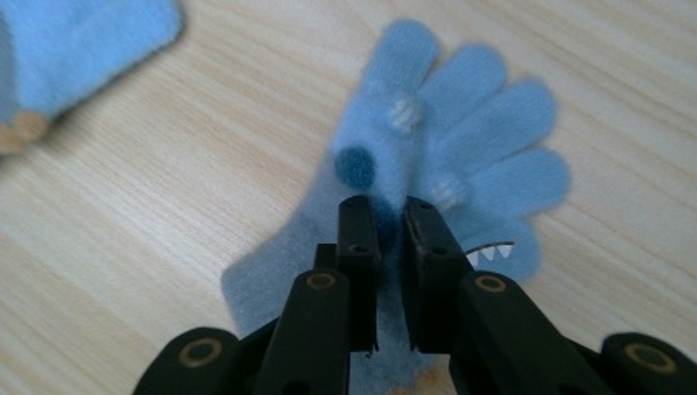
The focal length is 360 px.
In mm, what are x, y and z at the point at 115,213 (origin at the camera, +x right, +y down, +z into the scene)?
(-86, 6, 131)

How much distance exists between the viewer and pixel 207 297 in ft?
0.41

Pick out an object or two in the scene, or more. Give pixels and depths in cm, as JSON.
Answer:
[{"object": "plain glove", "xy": [74, 50], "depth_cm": 12.4}, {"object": "patterned glove", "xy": [469, 130], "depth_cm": 9.2}]

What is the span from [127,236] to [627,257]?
17.0cm

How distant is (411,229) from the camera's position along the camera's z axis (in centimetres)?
7.9

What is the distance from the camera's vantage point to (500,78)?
0.310 ft

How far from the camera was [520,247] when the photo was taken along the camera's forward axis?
9.4 centimetres

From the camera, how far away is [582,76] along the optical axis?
115mm

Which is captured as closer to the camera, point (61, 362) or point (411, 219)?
point (411, 219)

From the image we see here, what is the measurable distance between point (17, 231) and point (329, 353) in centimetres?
14.9

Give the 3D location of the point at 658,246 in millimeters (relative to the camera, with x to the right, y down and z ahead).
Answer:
(97, 15, 111)

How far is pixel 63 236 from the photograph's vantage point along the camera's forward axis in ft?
0.44

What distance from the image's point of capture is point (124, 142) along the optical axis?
132mm

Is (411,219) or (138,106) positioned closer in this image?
(411,219)

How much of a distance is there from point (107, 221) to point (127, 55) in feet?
0.20

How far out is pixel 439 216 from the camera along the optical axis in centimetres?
8.2

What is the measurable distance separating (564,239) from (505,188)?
0.130ft

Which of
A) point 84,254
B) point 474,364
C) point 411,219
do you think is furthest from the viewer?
point 84,254
